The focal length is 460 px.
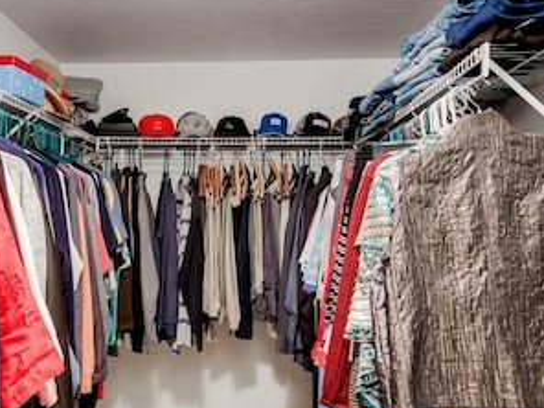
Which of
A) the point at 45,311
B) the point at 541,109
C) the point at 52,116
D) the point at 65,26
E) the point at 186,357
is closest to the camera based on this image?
the point at 45,311

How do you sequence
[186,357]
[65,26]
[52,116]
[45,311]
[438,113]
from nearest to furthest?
[45,311], [438,113], [52,116], [65,26], [186,357]

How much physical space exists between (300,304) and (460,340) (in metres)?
1.02

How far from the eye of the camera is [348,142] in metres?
2.53

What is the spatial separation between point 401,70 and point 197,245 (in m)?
1.21

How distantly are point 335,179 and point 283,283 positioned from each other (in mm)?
672

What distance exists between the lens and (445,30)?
5.31ft

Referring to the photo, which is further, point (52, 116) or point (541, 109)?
point (52, 116)

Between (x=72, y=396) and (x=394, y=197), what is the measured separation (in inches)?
40.3

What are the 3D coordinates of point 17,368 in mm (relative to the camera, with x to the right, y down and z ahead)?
(-555, 359, 903)

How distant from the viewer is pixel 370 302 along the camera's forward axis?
44.7 inches

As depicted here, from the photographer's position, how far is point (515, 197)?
4.10 ft

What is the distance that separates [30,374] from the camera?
911 millimetres

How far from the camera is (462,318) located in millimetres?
1165

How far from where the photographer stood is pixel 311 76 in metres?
2.81

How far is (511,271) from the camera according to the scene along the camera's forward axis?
121cm

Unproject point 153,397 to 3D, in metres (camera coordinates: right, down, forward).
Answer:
(-0.74, 1.19, 2.68)

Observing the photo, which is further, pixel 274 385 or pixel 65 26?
pixel 274 385

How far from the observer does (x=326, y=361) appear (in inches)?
48.9

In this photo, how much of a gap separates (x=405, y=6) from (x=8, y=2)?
1.79 meters

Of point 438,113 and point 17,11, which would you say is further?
point 17,11

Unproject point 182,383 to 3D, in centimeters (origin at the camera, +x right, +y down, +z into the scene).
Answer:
(-56, 109, 269)

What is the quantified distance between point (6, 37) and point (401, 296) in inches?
83.6
